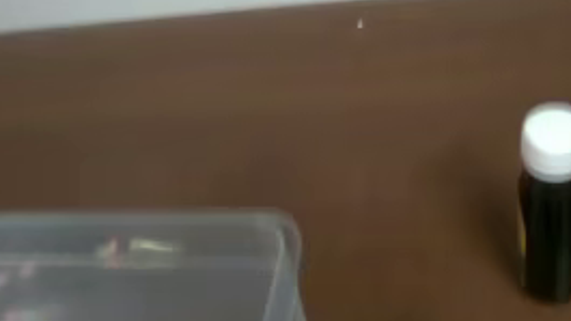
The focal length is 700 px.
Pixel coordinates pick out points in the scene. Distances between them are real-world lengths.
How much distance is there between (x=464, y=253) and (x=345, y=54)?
0.234 meters

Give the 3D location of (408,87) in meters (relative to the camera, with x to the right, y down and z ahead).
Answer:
(0.097, -0.057, 0.539)

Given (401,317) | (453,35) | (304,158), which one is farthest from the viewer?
(453,35)

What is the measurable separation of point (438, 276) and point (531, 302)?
0.055m

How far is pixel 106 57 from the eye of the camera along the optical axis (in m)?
0.678

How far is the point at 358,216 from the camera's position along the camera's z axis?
1.498 feet

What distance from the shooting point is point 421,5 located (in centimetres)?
61.8

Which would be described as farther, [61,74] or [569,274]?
[61,74]

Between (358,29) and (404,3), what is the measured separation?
5.2cm

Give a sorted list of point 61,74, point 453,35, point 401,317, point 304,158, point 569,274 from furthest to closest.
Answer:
1. point 61,74
2. point 453,35
3. point 304,158
4. point 401,317
5. point 569,274

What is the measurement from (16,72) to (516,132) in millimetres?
480

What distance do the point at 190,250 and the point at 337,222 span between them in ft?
0.402

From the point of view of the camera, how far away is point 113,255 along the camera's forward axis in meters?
0.384

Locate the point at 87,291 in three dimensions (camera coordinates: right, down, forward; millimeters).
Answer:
(-112, 75, 412)

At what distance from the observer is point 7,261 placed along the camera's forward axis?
405 millimetres

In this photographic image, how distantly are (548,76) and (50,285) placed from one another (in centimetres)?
37.2

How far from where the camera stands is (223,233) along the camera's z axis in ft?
1.150

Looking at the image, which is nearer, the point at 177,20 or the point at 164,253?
the point at 164,253

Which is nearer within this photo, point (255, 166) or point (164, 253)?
point (164, 253)

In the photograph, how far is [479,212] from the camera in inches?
17.13

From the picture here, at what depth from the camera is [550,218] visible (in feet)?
1.095

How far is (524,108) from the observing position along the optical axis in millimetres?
493

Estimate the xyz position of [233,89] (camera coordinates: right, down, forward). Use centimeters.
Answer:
(-4.2, -6.0, 59.2)
